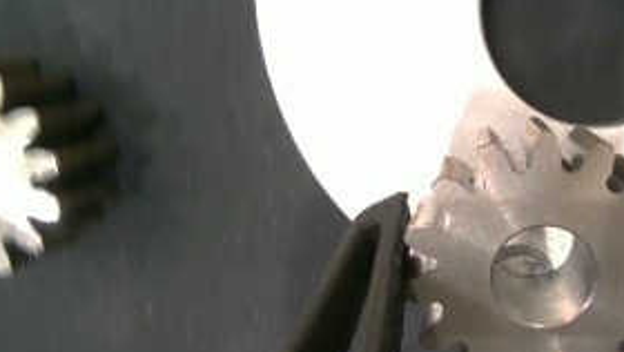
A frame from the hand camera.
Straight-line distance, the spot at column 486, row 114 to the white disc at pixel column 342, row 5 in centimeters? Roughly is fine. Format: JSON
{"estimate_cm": 4}
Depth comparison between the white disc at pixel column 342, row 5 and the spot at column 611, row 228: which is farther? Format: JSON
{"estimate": "white disc at pixel column 342, row 5"}
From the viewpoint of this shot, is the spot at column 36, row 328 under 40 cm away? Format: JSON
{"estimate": true}
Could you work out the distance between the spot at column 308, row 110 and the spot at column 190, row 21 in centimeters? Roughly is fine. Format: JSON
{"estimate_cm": 3}
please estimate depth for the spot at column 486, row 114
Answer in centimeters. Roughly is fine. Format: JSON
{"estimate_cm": 14}
